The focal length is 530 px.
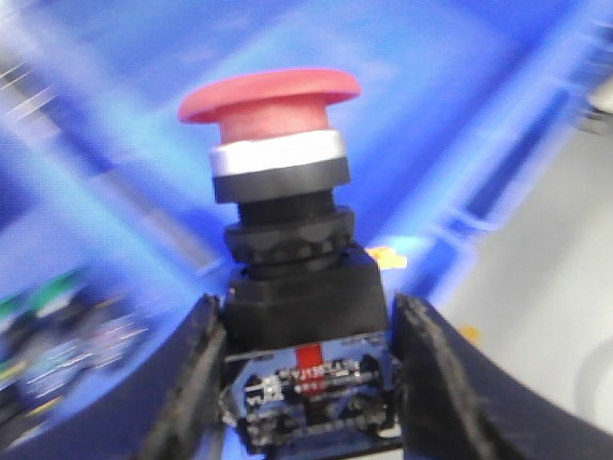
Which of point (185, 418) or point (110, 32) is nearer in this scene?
point (185, 418)

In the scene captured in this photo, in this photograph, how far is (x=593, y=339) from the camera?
1210mm

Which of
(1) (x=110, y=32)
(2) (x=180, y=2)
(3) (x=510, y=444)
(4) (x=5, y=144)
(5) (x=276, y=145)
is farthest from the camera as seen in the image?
(2) (x=180, y=2)

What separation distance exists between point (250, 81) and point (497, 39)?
55.7 cm

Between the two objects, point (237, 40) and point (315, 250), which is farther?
point (237, 40)

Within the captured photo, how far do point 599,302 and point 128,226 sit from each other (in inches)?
49.49

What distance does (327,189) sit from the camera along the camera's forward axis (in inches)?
4.33

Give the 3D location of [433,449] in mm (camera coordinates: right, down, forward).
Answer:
(20, 35, 86)

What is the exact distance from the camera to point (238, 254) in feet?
0.366

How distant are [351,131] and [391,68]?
0.095m

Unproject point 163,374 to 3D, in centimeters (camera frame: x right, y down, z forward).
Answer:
(-2.2, 2.2, 8.1)

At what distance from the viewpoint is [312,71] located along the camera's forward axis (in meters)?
0.103

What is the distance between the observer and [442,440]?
0.081 meters

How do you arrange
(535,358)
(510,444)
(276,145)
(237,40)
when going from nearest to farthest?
(510,444)
(276,145)
(237,40)
(535,358)

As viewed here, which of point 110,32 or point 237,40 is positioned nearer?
point 110,32

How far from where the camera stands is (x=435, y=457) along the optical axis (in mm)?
85

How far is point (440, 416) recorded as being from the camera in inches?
3.21

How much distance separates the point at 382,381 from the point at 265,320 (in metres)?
0.028

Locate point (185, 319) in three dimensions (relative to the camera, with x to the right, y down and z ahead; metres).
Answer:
(-0.023, 0.017, 0.102)

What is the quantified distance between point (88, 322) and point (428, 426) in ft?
1.105

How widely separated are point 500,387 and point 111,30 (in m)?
0.407

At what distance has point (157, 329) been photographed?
388 mm

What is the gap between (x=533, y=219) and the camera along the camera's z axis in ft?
4.458
